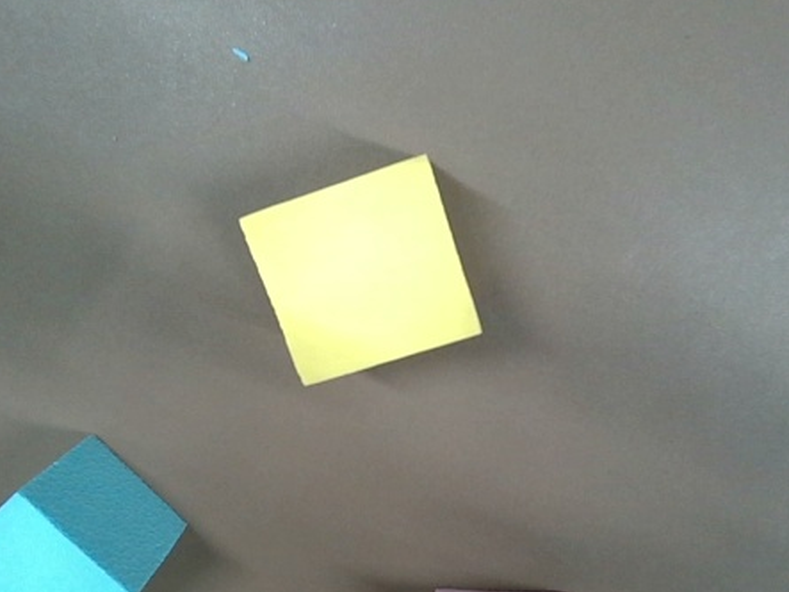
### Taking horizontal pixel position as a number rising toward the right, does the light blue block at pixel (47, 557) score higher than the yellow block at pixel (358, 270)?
no

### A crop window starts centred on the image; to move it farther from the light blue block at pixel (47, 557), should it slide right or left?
right

